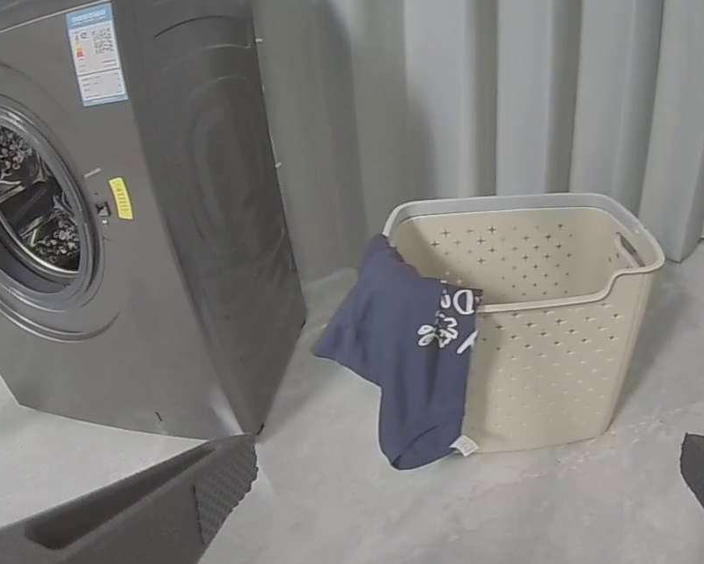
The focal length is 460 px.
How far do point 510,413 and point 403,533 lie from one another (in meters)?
0.241

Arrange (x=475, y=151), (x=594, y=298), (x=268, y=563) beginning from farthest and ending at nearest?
(x=475, y=151) → (x=268, y=563) → (x=594, y=298)

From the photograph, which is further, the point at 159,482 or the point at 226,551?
the point at 226,551

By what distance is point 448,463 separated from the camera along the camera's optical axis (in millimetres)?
732

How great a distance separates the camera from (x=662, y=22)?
2.529ft

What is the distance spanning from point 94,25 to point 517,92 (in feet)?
2.698

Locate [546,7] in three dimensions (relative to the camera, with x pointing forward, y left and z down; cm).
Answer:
(76.4, -38.3, -56.0)

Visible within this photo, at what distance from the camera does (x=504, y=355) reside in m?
0.596

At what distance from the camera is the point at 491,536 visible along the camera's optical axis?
61.1 cm

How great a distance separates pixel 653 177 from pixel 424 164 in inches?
23.52

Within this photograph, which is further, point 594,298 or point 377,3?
point 377,3

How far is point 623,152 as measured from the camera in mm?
899

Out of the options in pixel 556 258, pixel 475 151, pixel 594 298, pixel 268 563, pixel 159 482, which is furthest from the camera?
pixel 475 151

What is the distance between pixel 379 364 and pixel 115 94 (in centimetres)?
46.0

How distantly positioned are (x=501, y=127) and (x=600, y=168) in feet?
0.874

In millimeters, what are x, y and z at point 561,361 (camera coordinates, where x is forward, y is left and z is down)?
(595, -286, 119)

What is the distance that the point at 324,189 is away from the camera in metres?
1.141

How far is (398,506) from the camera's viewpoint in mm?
687

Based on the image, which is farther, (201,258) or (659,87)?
(659,87)

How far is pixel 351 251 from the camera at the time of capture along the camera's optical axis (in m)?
1.237

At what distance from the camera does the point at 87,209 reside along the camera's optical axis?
1.985 ft

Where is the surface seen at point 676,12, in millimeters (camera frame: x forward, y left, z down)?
(739, -715, -600)

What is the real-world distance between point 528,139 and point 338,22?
50.0 cm
